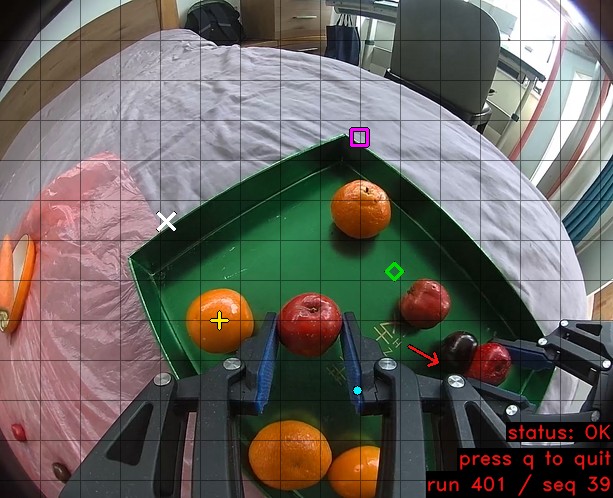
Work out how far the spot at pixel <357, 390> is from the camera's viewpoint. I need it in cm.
That's 7.0 centimeters.
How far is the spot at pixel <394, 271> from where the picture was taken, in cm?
I'd estimate 16.9 centimeters.
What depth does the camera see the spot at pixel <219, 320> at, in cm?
It's roughly 12.0 centimeters from the lens.
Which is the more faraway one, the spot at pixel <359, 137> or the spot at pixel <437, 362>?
The spot at pixel <359, 137> lies farther out.
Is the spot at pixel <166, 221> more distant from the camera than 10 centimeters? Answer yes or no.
Yes.
